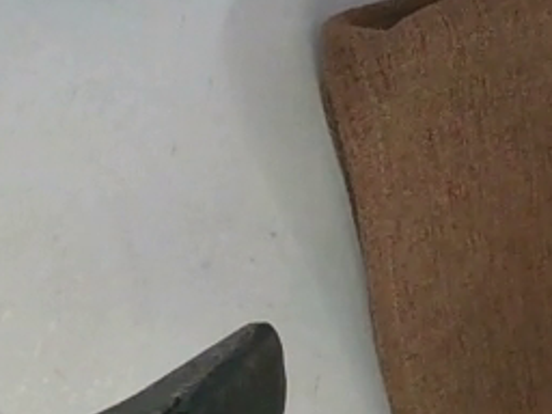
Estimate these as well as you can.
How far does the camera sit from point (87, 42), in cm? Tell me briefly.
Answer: The camera is separated from point (87, 42) by 21.3 centimeters.
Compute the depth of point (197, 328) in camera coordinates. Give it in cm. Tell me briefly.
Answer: Point (197, 328) lies at roughly 24.6 centimeters from the camera.
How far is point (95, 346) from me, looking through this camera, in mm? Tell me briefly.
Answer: The distance between the lens and point (95, 346) is 236 millimeters.
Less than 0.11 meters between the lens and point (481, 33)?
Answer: no
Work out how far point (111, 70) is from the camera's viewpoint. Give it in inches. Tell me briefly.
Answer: Relative to the camera, point (111, 70) sits at a depth of 8.5 inches.
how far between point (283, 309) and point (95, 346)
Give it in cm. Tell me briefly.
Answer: The segment joining point (283, 309) and point (95, 346) has a length of 4.8 centimeters.
